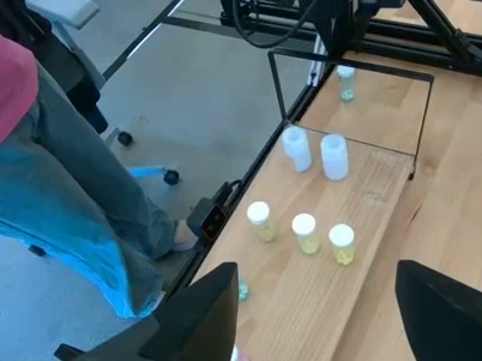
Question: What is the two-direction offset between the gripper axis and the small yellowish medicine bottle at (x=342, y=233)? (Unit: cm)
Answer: The gripper should go 5.0 cm right and 11.2 cm down.

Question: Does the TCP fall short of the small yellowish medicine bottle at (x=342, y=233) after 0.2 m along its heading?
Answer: Yes.

